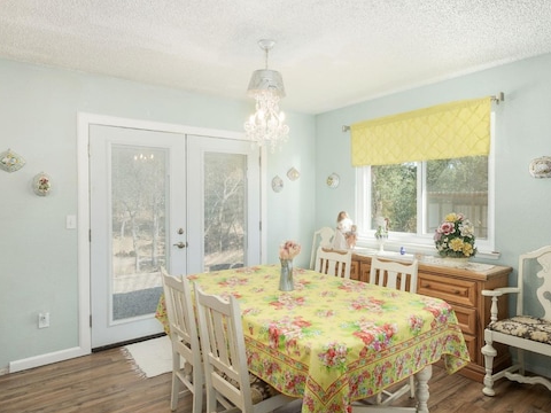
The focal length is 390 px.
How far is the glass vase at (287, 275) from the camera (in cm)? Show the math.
Edge pixels: (286, 258), (286, 291)
Actual size ≈ 21.3 cm
Size in the image = 291 − 258 = 33 px
Distance = focal length × actual size / size in the image = 390 × 21.3 / 33 = 251.7 cm
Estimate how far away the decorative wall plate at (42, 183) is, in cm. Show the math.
Edge pixels: (41, 172), (41, 196)
Actual size ≈ 19.7 cm
Size in the image = 196 − 172 = 24 px
Distance = focal length × actual size / size in the image = 390 × 19.7 / 24 = 320.1 cm
